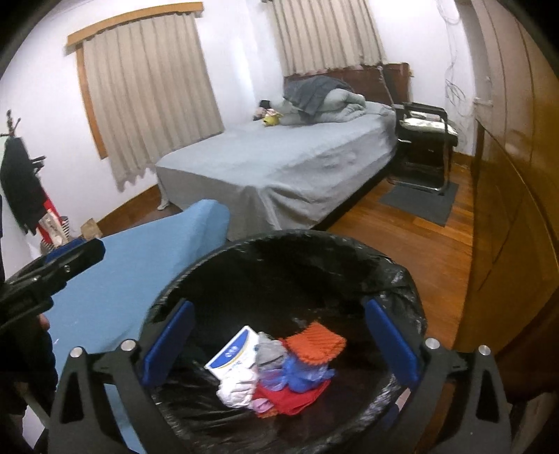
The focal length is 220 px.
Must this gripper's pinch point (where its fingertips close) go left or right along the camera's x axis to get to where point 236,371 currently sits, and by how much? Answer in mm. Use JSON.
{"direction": "left", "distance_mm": 68}

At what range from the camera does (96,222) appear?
6.213ft

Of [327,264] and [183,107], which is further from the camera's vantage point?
[183,107]

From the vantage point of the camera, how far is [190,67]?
1.93 meters

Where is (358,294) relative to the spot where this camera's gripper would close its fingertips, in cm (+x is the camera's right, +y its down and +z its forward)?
(10.3, 4.0, 13.6)

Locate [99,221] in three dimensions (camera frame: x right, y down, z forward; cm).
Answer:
(-217.2, -19.5, 190.5)

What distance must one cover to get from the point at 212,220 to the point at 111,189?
235.7 cm

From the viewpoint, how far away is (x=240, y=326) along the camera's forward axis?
0.35 m

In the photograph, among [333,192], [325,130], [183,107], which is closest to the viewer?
[333,192]

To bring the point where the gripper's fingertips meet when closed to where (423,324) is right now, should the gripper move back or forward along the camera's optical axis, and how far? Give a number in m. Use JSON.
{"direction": "forward", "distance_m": 0.040}

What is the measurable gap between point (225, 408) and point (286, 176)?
2.583 feet

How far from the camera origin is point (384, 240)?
102.8cm

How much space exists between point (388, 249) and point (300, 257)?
81.1cm

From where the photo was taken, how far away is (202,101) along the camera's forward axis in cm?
227.2

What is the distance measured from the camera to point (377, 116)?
152.2cm

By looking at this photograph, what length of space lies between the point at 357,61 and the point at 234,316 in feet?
8.77

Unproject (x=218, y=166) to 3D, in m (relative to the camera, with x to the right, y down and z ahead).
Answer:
(-0.311, -0.362, 1.023)

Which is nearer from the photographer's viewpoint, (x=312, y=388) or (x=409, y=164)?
(x=312, y=388)

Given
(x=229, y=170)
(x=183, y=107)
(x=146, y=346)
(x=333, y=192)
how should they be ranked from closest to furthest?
(x=146, y=346) → (x=229, y=170) → (x=333, y=192) → (x=183, y=107)

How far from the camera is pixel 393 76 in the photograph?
1526 millimetres

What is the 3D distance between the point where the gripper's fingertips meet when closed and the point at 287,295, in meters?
0.24

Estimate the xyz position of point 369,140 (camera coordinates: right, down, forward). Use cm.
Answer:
(59.5, -64.7, 124.3)

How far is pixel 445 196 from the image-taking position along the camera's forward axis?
3.959 feet

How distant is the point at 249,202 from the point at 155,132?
7.076ft

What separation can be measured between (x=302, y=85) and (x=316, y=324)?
1711mm

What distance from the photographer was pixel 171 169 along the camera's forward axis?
1473 mm

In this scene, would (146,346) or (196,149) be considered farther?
(196,149)
